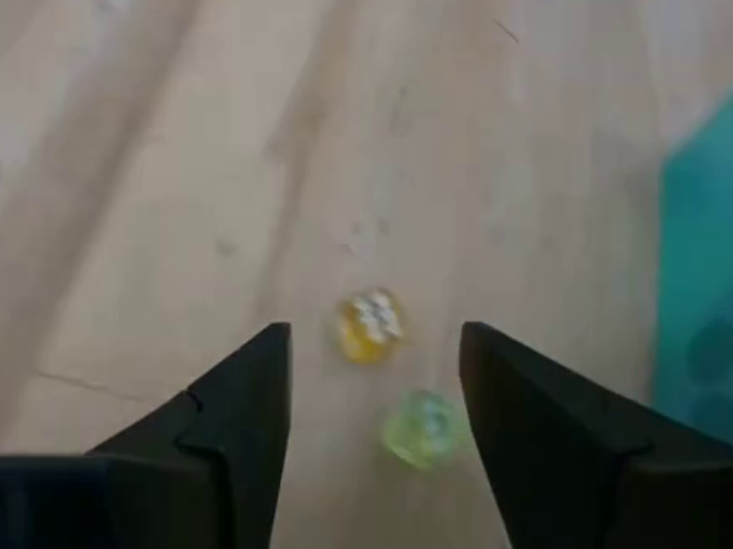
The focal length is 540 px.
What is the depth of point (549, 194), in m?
0.176
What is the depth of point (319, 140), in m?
0.166
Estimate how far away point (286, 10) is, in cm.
18.7
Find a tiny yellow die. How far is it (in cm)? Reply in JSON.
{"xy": [370, 325], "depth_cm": 14.3}
